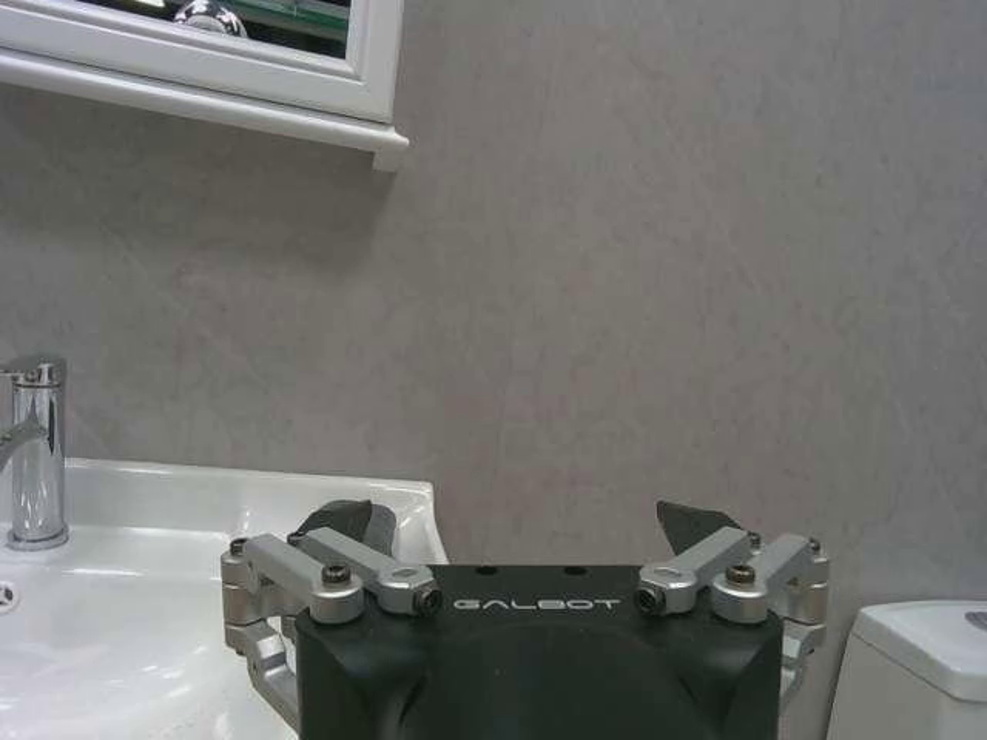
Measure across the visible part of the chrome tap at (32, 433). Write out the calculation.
True size ≈ 19.3 cm
Opposite edges: (31, 356), (35, 549)
Size in pixels = √((35 − 31)² + (549 − 356)²) = 193 px
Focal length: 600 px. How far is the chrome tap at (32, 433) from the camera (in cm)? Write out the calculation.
Distance = focal length × true size / size in pixels = 600 × 19.3 / 193 = 60.0 cm
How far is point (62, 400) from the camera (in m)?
0.575
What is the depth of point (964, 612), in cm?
89.4
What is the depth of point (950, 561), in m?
0.931
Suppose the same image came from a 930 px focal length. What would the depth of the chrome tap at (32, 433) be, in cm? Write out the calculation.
Distance = focal length × true size / size in pixels = 930 × 19.3 / 193 = 93.0 cm
